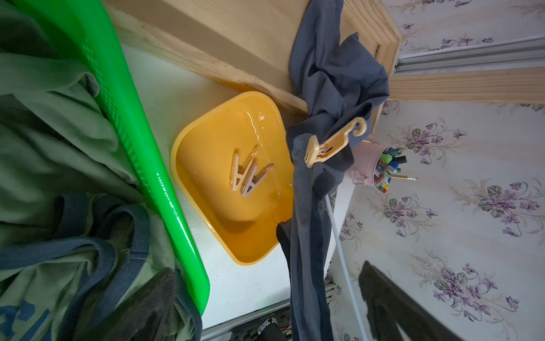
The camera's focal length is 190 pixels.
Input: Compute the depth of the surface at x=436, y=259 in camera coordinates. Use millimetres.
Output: 511 mm
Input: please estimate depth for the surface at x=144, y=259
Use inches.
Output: 7.0 in
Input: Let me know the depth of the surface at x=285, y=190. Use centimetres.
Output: 38.6 cm
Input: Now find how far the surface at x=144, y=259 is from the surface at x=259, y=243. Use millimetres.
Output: 204 mm
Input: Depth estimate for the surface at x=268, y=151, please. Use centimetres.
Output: 34.7 cm
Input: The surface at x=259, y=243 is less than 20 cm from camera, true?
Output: No
